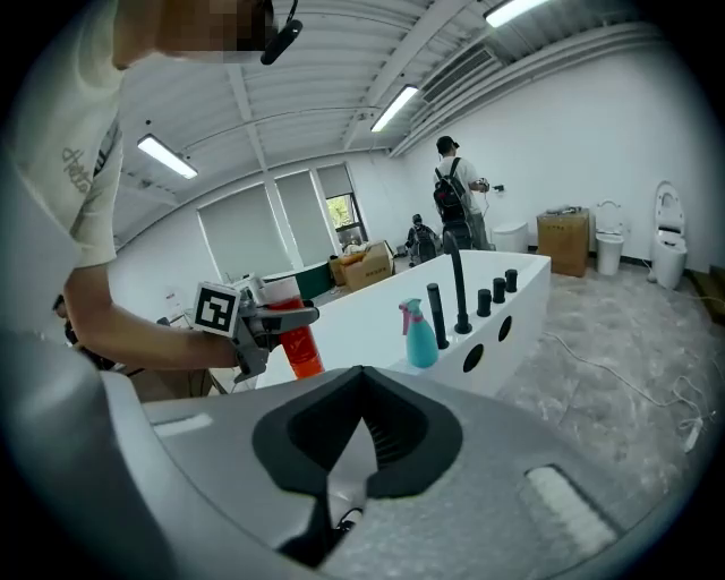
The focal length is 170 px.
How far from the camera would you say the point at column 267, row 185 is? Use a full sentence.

From the viewpoint of this photo, the point at column 267, row 185 is 2.88 metres away.

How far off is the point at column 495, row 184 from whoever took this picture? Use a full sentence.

Measured from the camera, the point at column 495, row 184 is 2.09 metres away.

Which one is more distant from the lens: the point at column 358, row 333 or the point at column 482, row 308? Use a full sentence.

Of the point at column 358, row 333 and the point at column 482, row 308, the one sitting further away is the point at column 358, row 333.

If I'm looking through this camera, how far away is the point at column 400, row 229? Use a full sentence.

The range from the camera to the point at column 400, row 229 is 3.92 metres.

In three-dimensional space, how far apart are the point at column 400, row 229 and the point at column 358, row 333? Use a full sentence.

The segment joining the point at column 400, row 229 and the point at column 358, row 333 has a length of 3.76 metres.

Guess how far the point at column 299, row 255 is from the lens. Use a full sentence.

The camera sees the point at column 299, row 255 at a depth of 3.43 metres.

